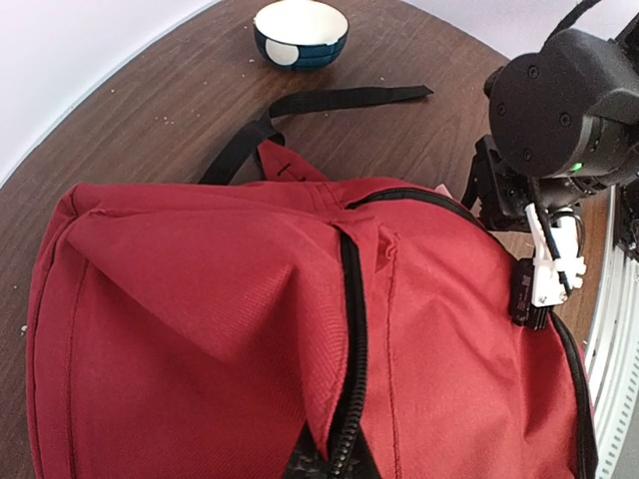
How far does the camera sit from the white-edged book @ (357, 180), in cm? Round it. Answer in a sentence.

I'd need a view that shows the white-edged book, and this one doesn't.

